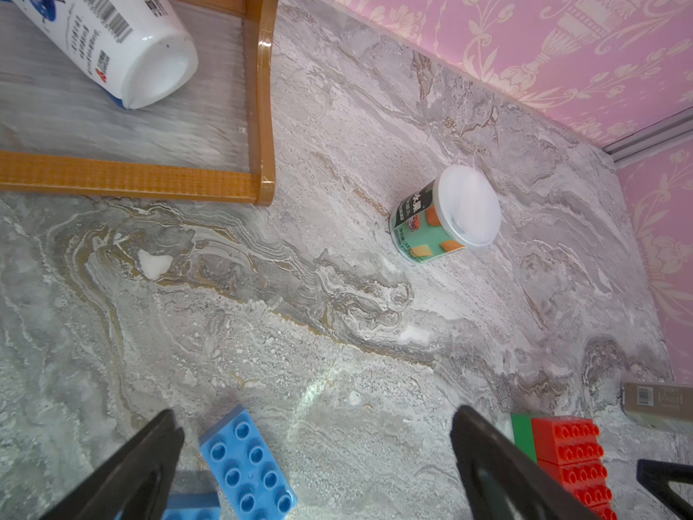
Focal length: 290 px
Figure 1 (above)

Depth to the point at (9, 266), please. Depth: 5.9 inches.
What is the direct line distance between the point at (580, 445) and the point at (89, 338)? Just about 16.1 inches.
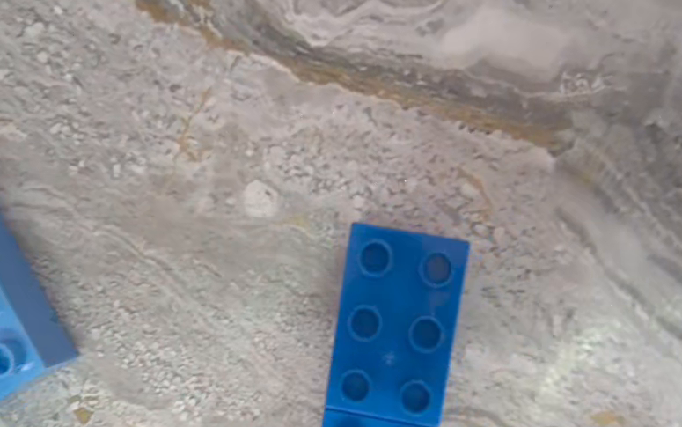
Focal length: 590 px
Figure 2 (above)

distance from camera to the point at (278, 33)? Somewhere near 7.2 inches.
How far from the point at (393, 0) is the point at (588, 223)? Straight line: 3.2 inches.
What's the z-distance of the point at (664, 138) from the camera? The depth is 6.8 inches.
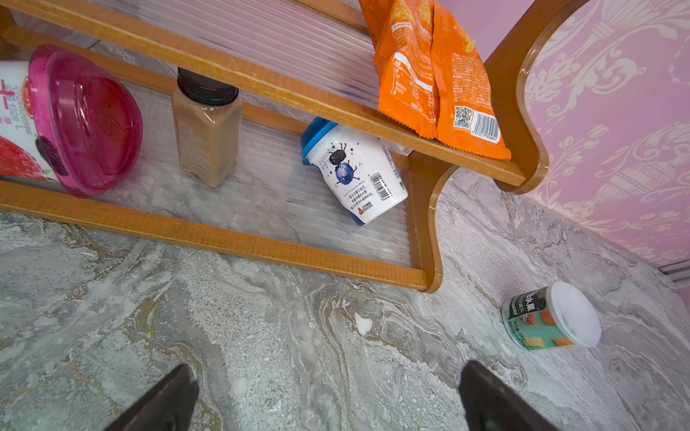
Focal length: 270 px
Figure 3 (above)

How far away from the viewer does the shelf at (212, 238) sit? It's 9.5 inches away.
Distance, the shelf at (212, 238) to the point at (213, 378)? 4.2 inches
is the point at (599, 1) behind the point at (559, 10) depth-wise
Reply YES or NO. YES
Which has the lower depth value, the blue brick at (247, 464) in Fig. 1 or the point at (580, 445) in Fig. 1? Closer: the blue brick at (247, 464) in Fig. 1
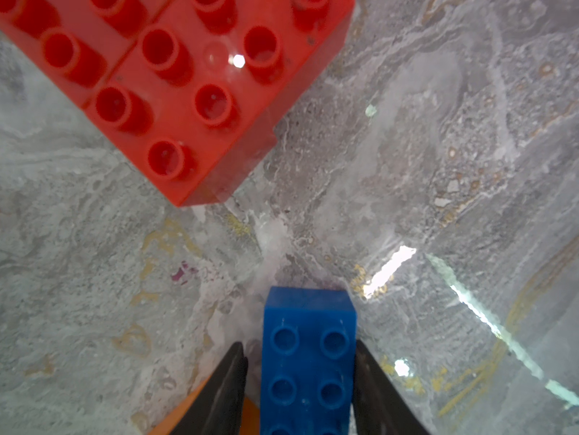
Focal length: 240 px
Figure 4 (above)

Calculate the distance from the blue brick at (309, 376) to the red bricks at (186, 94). Looks like 3.4 inches.
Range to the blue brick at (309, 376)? Roughly 3.2 inches from the viewpoint.
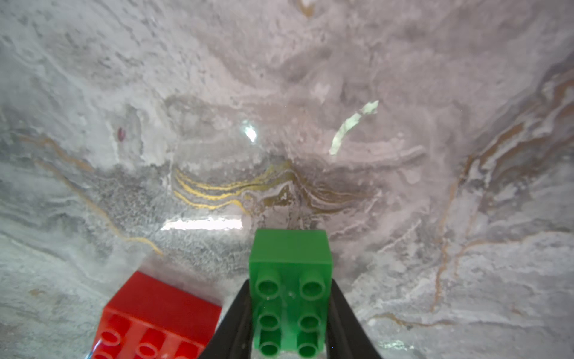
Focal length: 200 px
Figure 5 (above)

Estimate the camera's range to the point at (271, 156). Somewhere near 3.2 inches.
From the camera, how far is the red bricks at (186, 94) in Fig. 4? Looks like 2.3 inches.
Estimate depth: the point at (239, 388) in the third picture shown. It's 8.3 inches away.
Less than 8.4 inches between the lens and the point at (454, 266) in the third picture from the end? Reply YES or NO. NO
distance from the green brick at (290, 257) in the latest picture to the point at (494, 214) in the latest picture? It's about 3.6 inches.
